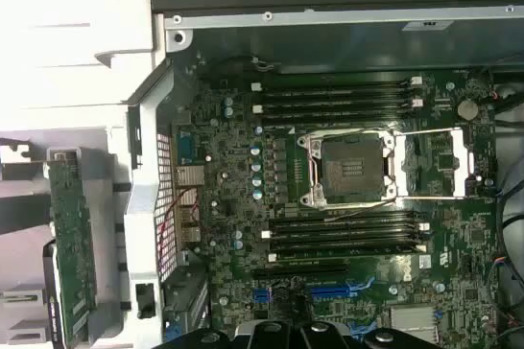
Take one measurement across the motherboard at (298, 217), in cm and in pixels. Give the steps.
Real size: about 29.9 cm
Edges: (181, 220), (492, 213)
Size in the image = sqrt((492 - 181)^2 + (220 - 213)^2) = 311 px
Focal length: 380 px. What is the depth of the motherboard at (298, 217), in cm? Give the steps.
Distance from the camera = focal length * real size / size in the image = 380 * 29.9 / 311 = 36.5 cm
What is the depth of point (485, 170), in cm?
36.5
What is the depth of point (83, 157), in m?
0.331
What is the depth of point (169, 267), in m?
0.295
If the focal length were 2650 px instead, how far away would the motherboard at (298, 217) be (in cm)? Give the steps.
Distance from the camera = focal length * real size / size in the image = 2650 * 29.9 / 311 = 254.8 cm
